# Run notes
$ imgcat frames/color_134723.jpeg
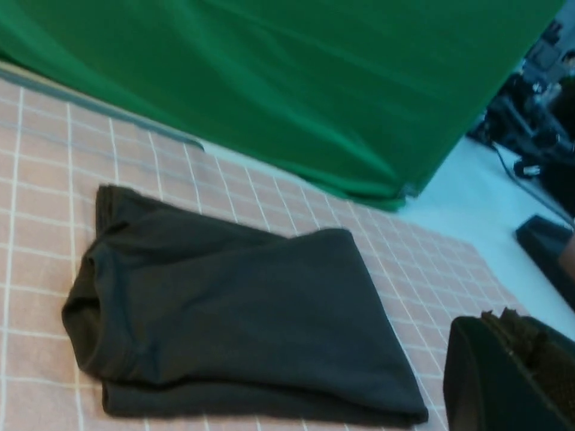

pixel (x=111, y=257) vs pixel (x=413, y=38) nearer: Pixel (x=111, y=257)
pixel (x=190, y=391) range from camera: 40.3 centimeters
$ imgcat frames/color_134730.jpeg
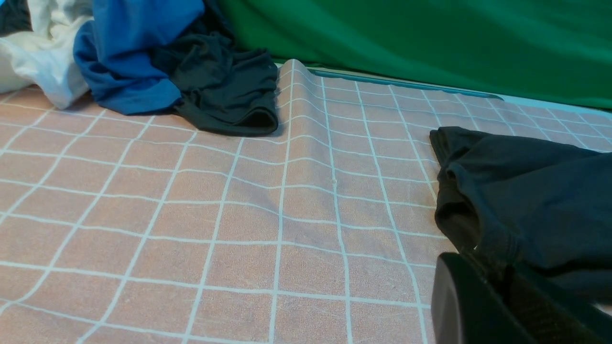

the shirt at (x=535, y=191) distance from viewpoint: 39.2 centimeters
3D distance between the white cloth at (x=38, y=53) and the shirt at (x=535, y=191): 50.4 centimeters
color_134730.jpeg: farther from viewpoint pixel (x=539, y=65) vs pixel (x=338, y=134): Pixel (x=539, y=65)
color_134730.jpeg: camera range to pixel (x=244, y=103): 49.7 centimeters
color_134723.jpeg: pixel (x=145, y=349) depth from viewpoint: 39.8 centimeters
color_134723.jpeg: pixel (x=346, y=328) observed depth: 55.0 centimeters
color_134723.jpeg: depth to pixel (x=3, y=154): 51.4 centimeters
